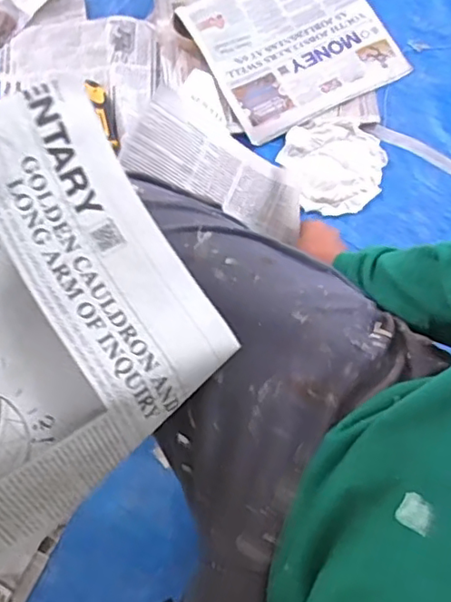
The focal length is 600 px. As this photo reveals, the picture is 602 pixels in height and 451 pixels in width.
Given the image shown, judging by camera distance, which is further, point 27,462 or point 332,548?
point 27,462

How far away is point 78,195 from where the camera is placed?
1.447 feet

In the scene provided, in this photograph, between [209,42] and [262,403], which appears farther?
[209,42]

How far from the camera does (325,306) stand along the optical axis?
50.2 centimetres

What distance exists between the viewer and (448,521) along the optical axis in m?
0.288

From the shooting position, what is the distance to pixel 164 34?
40.26 inches

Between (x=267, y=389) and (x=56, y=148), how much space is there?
0.777ft

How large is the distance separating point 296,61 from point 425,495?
0.865 metres

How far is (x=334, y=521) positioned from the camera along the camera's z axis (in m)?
0.361

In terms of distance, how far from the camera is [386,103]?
0.987 metres

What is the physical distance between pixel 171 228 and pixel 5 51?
0.772 meters

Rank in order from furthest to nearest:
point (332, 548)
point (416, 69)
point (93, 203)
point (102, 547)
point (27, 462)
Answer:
point (416, 69)
point (102, 547)
point (93, 203)
point (27, 462)
point (332, 548)

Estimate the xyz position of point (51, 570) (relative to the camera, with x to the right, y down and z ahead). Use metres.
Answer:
(-0.226, 0.349, 0.794)

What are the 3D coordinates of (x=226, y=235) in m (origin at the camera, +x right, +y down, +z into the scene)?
(0.001, -0.055, 0.492)

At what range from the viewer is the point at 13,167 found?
41.0cm

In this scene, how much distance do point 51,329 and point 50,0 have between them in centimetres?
87.0

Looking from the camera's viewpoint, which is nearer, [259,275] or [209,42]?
[259,275]

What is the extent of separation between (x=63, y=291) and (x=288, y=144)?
2.061 ft

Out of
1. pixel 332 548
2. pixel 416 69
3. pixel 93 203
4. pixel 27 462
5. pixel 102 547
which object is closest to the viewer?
pixel 332 548

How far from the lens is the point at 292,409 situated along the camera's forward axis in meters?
0.452

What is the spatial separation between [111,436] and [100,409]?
0.090 ft

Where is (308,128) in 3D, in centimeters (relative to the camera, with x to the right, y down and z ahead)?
(13.8, -28.5, 97.3)

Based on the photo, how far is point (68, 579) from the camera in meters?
0.788
